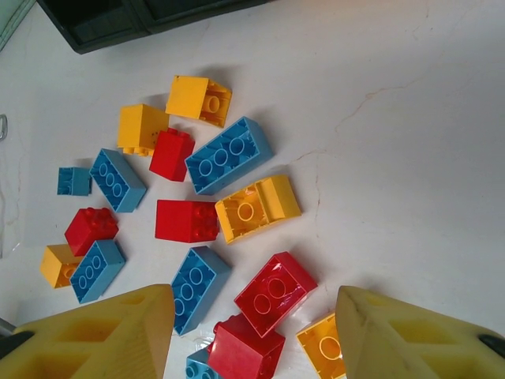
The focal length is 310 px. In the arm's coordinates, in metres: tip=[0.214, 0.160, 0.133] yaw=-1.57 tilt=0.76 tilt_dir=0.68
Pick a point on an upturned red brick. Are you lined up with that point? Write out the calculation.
Upturned red brick: pixel (275, 293)
Going straight down, the gripper lands at: (353, 258)
Gap right in the image ≈ -0.045 m
Gap up in the image ≈ -0.023 m
Image right, in the arm's axes = (cos(yaw), sin(yaw)) = (cos(-1.57), sin(-1.57)) = (0.001, -1.000)
Image up, in the arm's axes = (-sin(yaw), cos(yaw)) = (1.000, 0.001)
Move = gap right * image right + gap up * image up = -0.045 * (0.001, -1.000) + (-0.023) * (1.000, 0.001) = (-0.023, 0.045) m
Goal = tip + move = (0.214, 0.160) + (-0.023, 0.045) = (0.191, 0.205) m
Length of the move = sqrt((-0.023)^2 + 0.045^2) = 0.051 m
Lined up (within 0.02 m)? 0.051 >= 0.02, so no
